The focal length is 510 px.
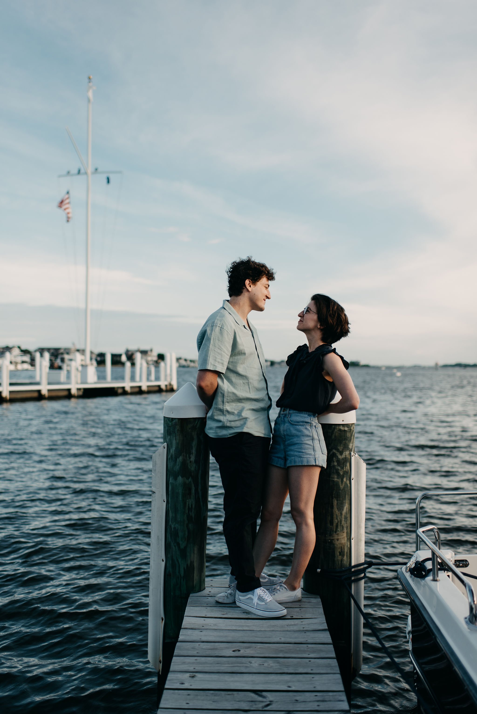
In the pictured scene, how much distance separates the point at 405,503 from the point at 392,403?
28.2 m

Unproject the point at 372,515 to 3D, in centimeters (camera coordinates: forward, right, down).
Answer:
(898, 234, 278)

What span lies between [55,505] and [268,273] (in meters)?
7.55

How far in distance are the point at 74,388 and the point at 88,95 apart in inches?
776

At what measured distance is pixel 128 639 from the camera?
4.92 metres

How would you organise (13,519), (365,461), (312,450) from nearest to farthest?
(312,450) → (13,519) → (365,461)

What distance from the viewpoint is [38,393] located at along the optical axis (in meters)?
28.4

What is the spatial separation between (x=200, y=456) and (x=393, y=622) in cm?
347

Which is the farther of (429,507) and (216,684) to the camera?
(429,507)

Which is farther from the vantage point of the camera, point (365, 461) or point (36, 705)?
point (365, 461)

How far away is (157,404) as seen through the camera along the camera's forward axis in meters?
29.8

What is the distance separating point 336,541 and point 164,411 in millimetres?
1419

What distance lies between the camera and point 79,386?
30.3 metres

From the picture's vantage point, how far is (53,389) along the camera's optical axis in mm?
29281

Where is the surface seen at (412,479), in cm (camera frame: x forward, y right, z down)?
(1198, 407, 287)

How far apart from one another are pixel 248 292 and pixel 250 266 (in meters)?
0.16

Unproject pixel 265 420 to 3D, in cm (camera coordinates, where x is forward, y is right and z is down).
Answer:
(316, 17, 39)

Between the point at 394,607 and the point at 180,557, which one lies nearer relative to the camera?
the point at 180,557

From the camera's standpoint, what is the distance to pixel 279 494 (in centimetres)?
321

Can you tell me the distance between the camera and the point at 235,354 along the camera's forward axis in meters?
3.05

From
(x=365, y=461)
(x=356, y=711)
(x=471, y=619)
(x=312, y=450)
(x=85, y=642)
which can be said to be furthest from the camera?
(x=365, y=461)

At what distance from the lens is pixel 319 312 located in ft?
10.5

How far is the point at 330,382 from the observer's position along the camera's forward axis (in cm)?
319
